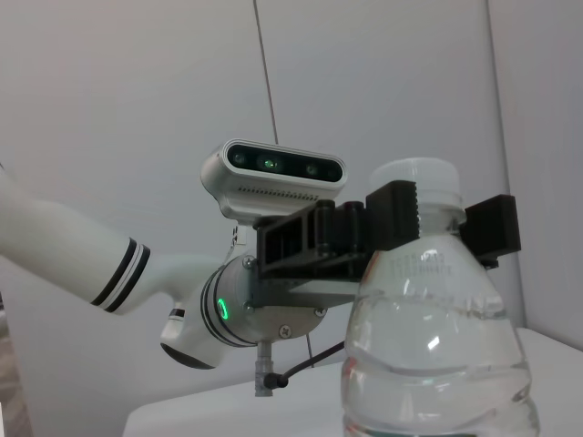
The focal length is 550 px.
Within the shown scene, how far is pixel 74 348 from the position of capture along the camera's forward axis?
758 millimetres

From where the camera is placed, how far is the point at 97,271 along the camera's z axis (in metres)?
0.376

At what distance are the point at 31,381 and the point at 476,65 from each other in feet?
2.516

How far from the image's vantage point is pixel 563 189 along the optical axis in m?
0.715

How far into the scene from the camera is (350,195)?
0.808 meters

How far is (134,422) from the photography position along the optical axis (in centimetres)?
70.6

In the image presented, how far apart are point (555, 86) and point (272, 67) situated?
36.6 cm

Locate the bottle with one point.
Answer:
(438,356)

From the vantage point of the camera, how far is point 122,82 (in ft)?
2.431

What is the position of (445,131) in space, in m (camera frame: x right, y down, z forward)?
(0.219, -0.131, 0.819)

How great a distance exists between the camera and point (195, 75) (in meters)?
0.757

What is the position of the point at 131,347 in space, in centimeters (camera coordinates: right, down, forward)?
(-23.1, 17.8, 77.2)

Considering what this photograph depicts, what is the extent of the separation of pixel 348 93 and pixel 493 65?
22.1cm

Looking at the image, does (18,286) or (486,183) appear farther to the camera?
(486,183)

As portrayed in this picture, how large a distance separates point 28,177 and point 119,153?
119 millimetres

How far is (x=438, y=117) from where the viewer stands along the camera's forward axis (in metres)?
0.816
